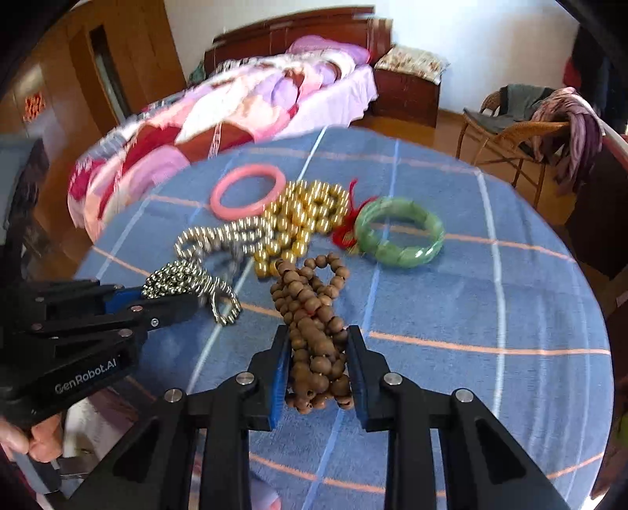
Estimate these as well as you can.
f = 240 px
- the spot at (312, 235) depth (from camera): 0.183 metres
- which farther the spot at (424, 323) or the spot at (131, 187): the spot at (131, 187)
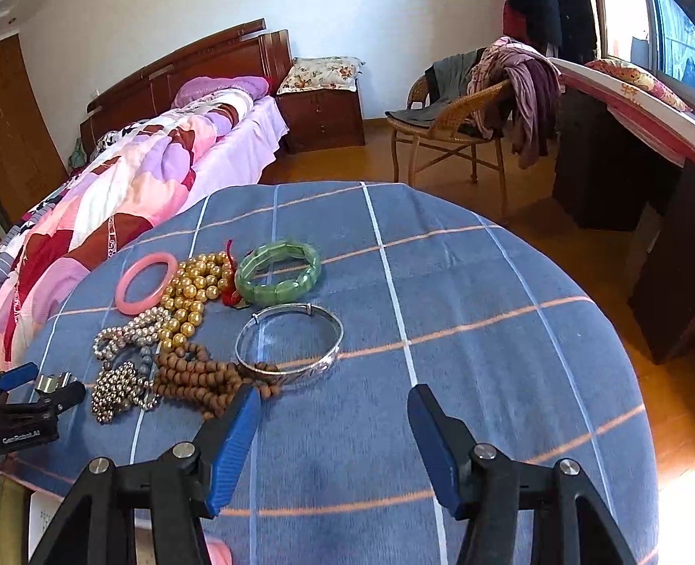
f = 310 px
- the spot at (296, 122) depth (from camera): 1.817 metres
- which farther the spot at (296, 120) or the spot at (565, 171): the spot at (296, 120)
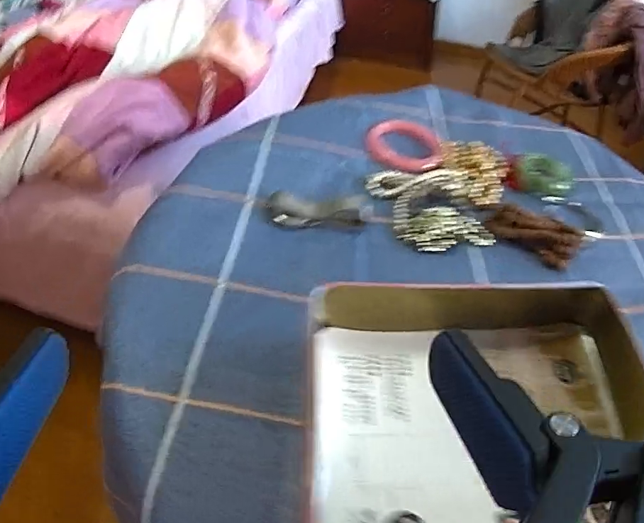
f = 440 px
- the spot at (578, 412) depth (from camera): 0.231 metres
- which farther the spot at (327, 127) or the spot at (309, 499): the spot at (327, 127)
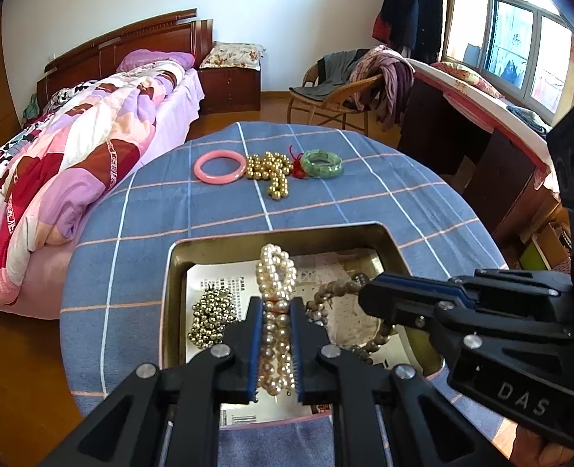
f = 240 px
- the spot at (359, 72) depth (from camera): 0.986 metres
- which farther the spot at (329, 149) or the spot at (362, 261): the spot at (329, 149)
